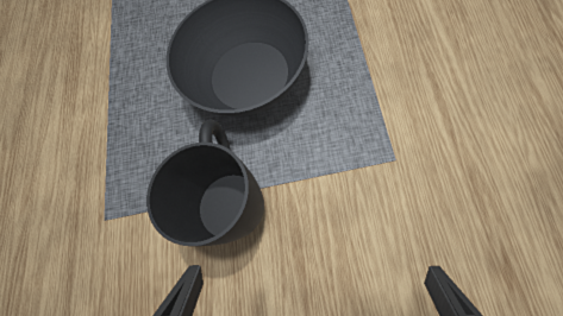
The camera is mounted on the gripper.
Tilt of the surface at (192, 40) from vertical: 25 deg
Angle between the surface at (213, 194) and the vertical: 89 deg
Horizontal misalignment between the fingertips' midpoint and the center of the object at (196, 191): 9.7 centimetres
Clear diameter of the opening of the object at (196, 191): 6.7 centimetres
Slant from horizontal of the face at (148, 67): 0 deg
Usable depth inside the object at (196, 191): 6.6 centimetres
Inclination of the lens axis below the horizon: 69 deg
